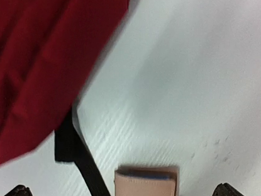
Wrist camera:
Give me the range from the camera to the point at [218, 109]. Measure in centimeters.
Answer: Approximately 23.5 centimeters.
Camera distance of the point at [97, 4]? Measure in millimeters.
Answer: Approximately 177 millimeters.
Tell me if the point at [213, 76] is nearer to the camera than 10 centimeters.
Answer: No.
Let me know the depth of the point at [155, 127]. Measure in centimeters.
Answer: Approximately 24.8 centimeters.
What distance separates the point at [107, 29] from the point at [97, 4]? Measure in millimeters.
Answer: Approximately 32 millimeters.
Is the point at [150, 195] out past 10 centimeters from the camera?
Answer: Yes.
